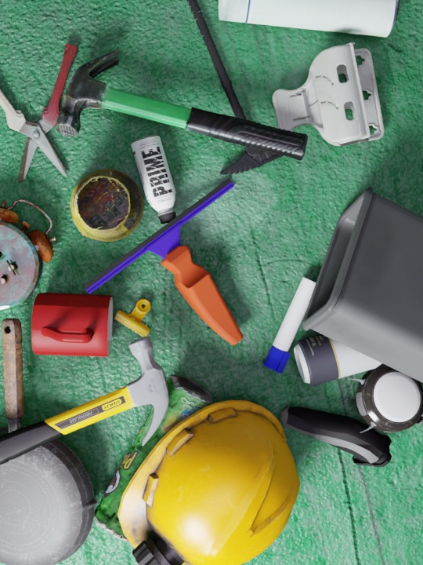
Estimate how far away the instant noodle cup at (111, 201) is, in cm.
93.1
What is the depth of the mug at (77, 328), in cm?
93.6
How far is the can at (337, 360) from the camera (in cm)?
97.8
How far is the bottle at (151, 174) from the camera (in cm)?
96.5
